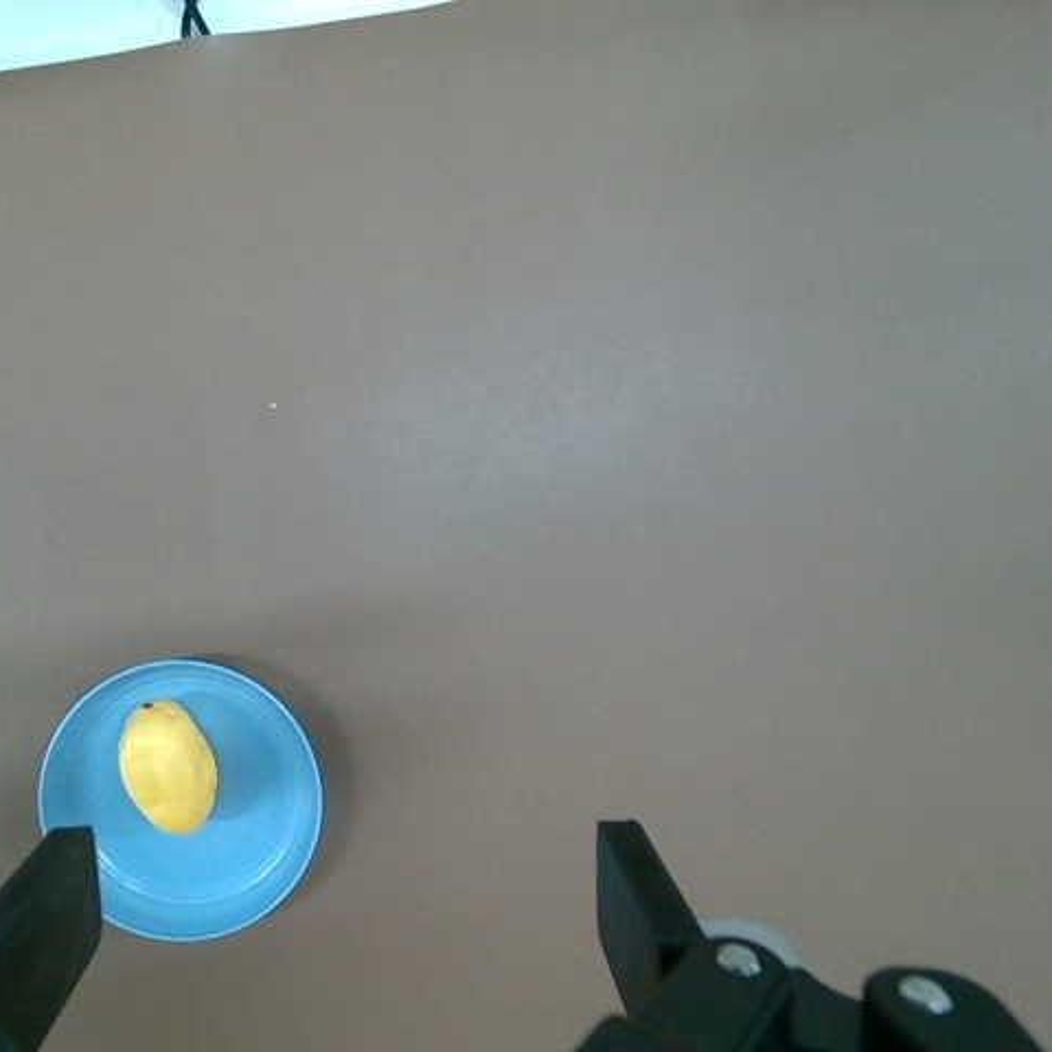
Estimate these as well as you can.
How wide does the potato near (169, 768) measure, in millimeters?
63 mm.

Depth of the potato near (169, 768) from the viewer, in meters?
0.562 m.

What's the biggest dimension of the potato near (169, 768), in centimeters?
9.0 cm.

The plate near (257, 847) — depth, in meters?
0.607 m.

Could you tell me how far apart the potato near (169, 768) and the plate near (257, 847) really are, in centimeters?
9.7 cm.

